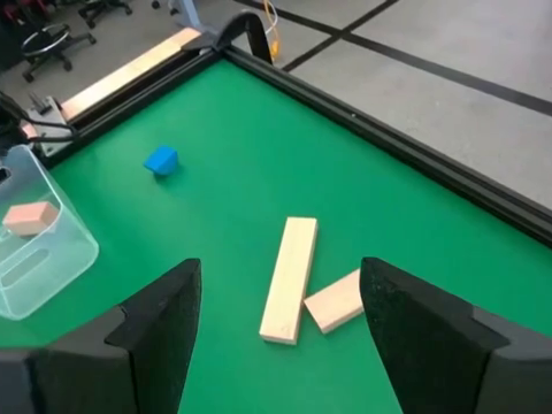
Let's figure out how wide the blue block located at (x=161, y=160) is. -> about 4.0 centimeters
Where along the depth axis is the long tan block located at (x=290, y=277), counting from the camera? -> about 32.8 centimeters
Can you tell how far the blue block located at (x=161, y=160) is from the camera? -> about 47.4 centimeters
